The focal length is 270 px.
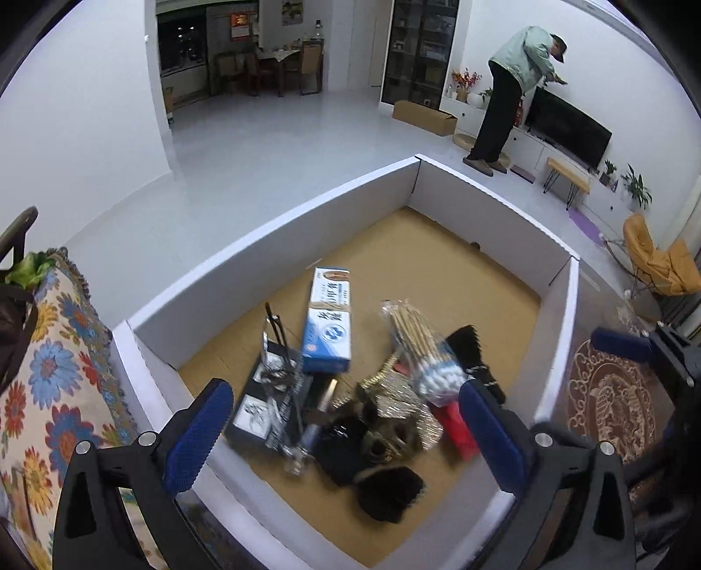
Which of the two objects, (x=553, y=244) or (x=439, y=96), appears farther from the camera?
(x=439, y=96)

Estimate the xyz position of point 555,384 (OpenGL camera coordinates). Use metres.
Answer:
(0.193, -0.075, -0.183)

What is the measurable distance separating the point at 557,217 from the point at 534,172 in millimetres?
750

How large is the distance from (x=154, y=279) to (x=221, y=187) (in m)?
0.848

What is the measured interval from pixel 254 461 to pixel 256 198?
5.336ft

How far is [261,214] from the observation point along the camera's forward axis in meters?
1.454

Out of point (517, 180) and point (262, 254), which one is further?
point (517, 180)

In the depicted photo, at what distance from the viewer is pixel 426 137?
240.5 centimetres

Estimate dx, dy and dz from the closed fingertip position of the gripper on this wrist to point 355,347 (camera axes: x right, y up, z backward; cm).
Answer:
(1.2, -1.4, -16.7)

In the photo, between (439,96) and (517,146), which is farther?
(439,96)

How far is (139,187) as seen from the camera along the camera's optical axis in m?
1.688

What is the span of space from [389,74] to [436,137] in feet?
4.647

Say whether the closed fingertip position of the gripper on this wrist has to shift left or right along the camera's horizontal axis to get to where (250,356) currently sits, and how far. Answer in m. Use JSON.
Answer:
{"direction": "left", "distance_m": 0.102}

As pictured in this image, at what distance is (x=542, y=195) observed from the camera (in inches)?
76.28

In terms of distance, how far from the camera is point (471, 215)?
1.293ft

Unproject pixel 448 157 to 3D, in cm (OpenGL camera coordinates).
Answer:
(97.4, 135.6, -212.7)

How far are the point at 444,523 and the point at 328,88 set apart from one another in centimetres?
453.6

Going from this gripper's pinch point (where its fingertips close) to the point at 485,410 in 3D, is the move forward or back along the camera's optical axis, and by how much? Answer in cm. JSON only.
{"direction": "back", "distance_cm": 5.1}

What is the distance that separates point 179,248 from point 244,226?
39.3cm

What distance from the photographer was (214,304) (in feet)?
0.848

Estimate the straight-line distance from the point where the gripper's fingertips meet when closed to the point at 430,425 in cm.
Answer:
14.4

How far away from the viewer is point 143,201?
5.157 ft

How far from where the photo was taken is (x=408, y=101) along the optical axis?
242.4 cm

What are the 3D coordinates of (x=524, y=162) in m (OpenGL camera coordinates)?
(1.923, 1.498, -2.129)

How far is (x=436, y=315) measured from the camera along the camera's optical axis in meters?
0.331

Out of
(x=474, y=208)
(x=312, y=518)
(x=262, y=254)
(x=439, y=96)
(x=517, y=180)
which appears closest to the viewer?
(x=312, y=518)

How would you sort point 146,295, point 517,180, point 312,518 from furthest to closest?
point 517,180 → point 146,295 → point 312,518
